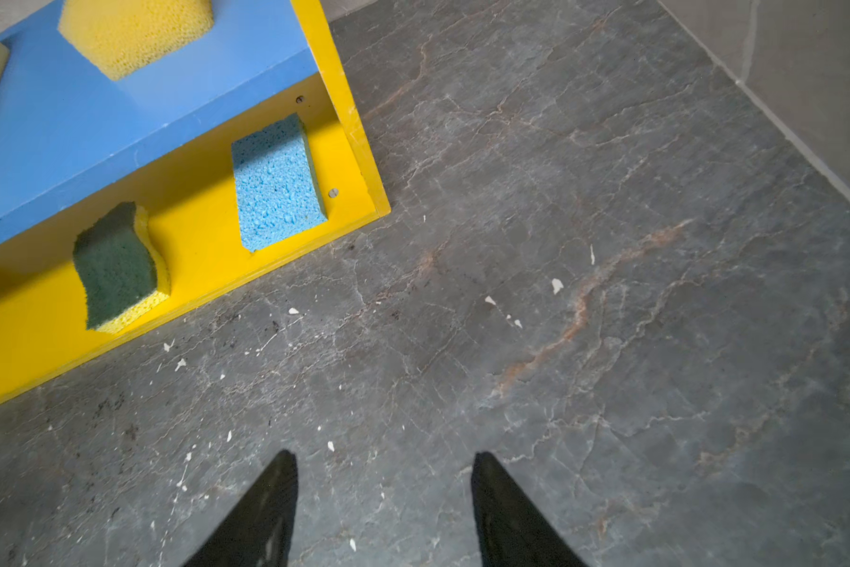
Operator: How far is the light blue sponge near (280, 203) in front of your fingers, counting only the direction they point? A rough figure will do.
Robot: Something like 21 centimeters.
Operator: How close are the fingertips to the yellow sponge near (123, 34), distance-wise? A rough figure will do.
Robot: 23 centimeters from the fingertips.
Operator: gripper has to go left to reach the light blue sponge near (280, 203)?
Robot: yes
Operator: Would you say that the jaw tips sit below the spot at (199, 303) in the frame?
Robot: Yes.
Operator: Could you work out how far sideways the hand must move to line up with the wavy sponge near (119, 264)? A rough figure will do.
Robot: 24 centimeters to the left or so.
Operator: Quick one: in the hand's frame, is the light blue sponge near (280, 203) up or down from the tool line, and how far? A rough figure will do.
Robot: It's 2 centimeters up.
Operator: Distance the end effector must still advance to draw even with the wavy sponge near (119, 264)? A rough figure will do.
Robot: Around 20 centimeters forward.
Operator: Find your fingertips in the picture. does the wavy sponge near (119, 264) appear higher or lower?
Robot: In the picture, the wavy sponge near (119, 264) appears higher than the fingertips.
